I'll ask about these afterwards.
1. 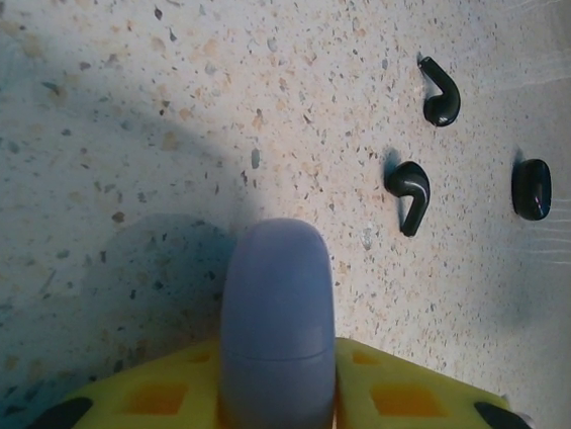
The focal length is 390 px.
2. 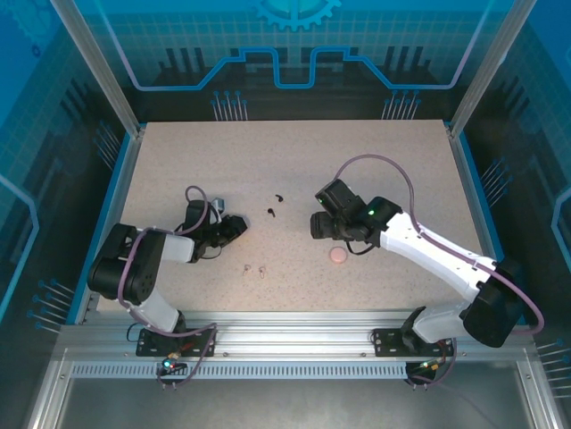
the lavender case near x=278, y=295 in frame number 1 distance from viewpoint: 6.2 centimeters
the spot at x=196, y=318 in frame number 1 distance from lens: 9.4 centimeters
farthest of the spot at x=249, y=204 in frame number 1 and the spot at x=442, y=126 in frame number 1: the spot at x=442, y=126 in frame number 1
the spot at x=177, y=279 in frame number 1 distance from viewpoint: 9.0 centimeters
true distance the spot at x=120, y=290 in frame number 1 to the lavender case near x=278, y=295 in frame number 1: 3.7 centimeters
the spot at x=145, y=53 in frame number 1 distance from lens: 8.3 centimeters
